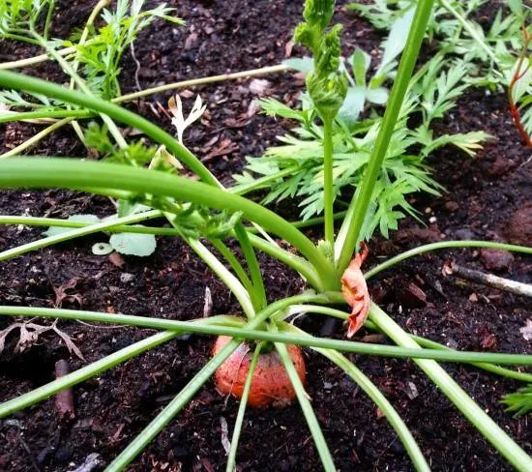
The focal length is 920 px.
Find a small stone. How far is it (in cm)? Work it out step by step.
Position in the image: (496, 259)
Endpoints: (481, 255), (511, 262)
Apparent span = sqrt((511 - 481)^2 + (262 - 255)^2) = 31 px
True span ≈ 1.5 cm
Depth = focal length * true span / apparent span = 920 * 1.5 / 31 = 44.5 cm
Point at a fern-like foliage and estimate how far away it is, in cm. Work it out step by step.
Position in the image: (360, 148)
Endpoints: (238, 183), (484, 132)
Apparent span = sqrt((484 - 238)^2 + (183 - 132)^2) = 251 px
True span ≈ 12.6 cm
Depth = focal length * true span / apparent span = 920 * 12.6 / 251 = 46.2 cm
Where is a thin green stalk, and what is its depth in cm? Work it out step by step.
Position in the image: (329, 185)
Endpoints: (327, 119), (333, 262)
Apparent span = sqrt((333 - 327)^2 + (262 - 119)^2) = 143 px
True span ≈ 6.3 cm
Depth = focal length * true span / apparent span = 920 * 6.3 / 143 = 40.5 cm
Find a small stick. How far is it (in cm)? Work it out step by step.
Position in the image: (64, 394)
Endpoints: (61, 359), (67, 418)
Apparent span = sqrt((67 - 61)^2 + (418 - 359)^2) = 59 px
True span ≈ 2.6 cm
Depth = focal length * true span / apparent span = 920 * 2.6 / 59 = 40.5 cm
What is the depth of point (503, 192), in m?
0.488
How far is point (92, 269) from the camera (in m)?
0.455
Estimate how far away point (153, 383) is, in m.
0.409
